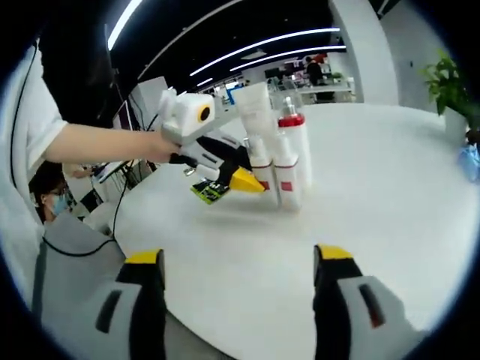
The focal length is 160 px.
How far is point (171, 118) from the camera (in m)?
0.19
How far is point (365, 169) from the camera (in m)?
0.24
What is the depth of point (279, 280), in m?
0.14
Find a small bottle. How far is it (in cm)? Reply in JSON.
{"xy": [286, 159], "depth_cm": 18.2}
